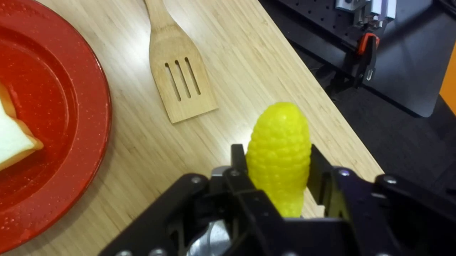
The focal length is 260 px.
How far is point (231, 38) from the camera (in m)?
0.320
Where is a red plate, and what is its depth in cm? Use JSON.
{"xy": [52, 77], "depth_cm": 27.2}
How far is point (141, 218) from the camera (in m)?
0.093
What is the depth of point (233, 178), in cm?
12.1
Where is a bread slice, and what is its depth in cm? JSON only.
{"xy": [19, 143], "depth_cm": 23.8}
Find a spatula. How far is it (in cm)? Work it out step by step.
Location: (179, 73)
Edges: (150, 64), (197, 49)
Apparent size = √((197 - 150)² + (64 - 49)²) = 49 px
Actual size ≈ 5.6 cm
Distance from the camera = focal length · actual size / apparent size = 260 · 5.6 / 49 = 29.7 cm
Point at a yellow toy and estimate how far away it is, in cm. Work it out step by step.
Location: (278, 155)
Edges: (246, 155), (309, 162)
Apparent size = √((309 - 246)² + (162 - 155)²) = 63 px
Actual size ≈ 3.6 cm
Distance from the camera = focal length · actual size / apparent size = 260 · 3.6 / 63 = 14.9 cm
